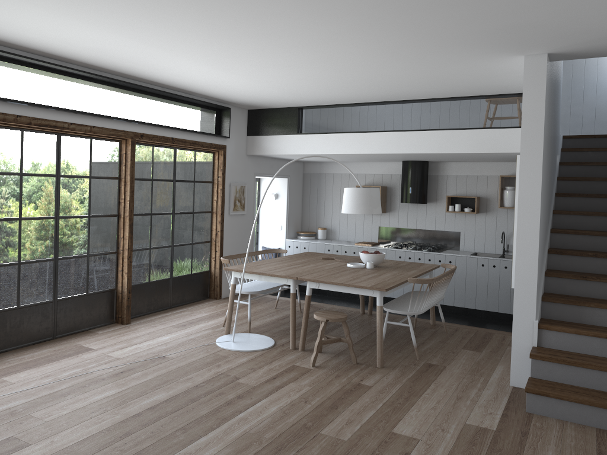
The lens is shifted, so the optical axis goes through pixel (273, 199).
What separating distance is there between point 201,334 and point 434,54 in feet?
12.3

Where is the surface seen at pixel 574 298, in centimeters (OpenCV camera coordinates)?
(267, 88, 465)

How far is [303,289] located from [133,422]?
568 cm

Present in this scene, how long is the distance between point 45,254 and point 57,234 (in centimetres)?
23

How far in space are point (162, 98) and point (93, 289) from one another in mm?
2493

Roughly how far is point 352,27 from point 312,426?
9.40 feet

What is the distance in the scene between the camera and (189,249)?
725cm

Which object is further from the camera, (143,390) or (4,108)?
(4,108)

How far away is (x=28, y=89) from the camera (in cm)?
507

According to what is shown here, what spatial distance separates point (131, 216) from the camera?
612cm

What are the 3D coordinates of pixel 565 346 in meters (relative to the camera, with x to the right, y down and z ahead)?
(2.42, 1.22, 4.34)

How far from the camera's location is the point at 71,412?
3.74 metres

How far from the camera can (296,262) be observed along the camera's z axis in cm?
636

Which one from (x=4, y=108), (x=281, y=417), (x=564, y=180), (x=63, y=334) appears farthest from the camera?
(x=564, y=180)

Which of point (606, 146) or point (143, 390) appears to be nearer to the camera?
point (143, 390)

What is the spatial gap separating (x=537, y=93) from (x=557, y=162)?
2.19 m

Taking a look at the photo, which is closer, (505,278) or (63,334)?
(63,334)

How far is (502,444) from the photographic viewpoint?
11.3 feet

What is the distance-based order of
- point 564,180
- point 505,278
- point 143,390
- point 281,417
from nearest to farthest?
point 281,417, point 143,390, point 564,180, point 505,278

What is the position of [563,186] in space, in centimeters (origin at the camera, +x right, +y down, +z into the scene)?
(334, -14, 603)

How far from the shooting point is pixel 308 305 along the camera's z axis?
5.31 metres

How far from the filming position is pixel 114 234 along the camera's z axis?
6.09 m

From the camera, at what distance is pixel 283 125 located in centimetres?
775
